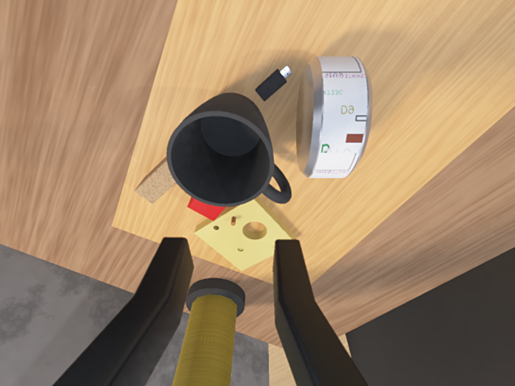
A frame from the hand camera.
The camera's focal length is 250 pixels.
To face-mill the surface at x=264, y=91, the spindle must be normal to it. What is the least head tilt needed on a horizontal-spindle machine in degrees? 90 deg.
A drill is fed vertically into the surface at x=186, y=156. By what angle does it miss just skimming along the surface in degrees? 4 deg.
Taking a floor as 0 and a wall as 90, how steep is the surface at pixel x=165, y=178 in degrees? 0 deg.
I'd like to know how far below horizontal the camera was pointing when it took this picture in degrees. 55 deg.
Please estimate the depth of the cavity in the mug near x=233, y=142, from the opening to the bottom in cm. 7cm.
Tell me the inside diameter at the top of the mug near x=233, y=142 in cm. 7cm.
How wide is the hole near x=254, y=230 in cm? 3cm.
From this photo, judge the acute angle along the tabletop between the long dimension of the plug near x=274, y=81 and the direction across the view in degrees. 41 deg.
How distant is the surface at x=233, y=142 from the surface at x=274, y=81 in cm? 6cm.
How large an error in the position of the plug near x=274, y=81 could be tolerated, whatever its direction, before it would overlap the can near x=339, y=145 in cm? 1cm.
